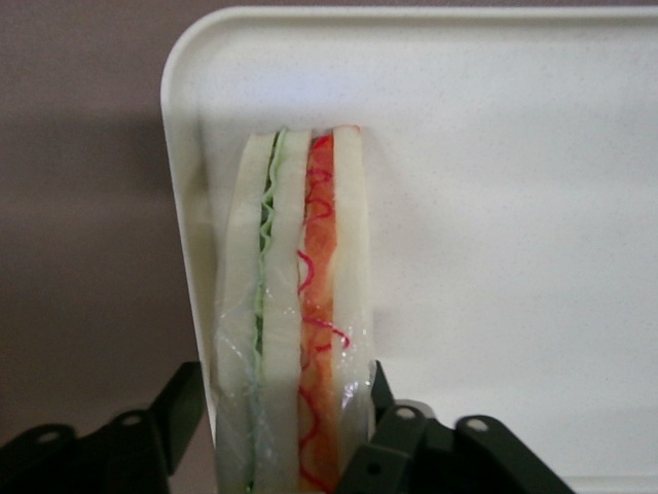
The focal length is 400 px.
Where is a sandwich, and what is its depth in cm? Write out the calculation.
Pixel: (293, 309)
Edge pixels: (217, 314), (371, 308)
Size in pixels = √((371 − 217)² + (314 − 308)²) = 154 px
Physical size ≈ 5.4 cm
Depth = focal length × physical size / size in pixels = 400 × 5.4 / 154 = 14.0 cm
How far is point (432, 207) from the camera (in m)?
0.181
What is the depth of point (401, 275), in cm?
19.3
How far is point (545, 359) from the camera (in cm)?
21.1
